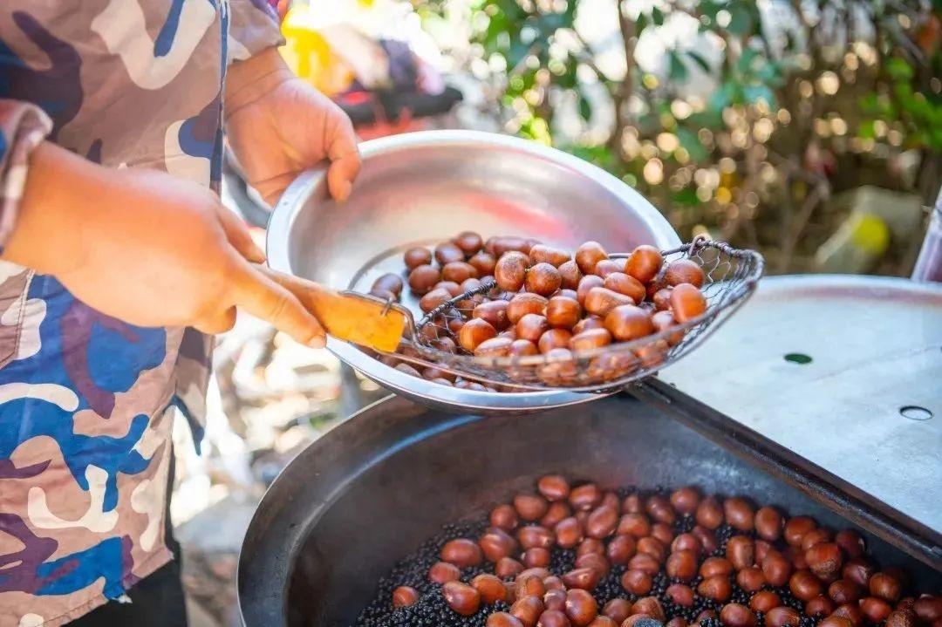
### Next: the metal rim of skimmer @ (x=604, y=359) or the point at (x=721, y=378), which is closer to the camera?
metal rim of skimmer @ (x=604, y=359)

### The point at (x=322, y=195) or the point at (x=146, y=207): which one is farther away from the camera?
point at (x=322, y=195)

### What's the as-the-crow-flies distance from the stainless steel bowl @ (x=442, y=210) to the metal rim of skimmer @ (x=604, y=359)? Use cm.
29.1

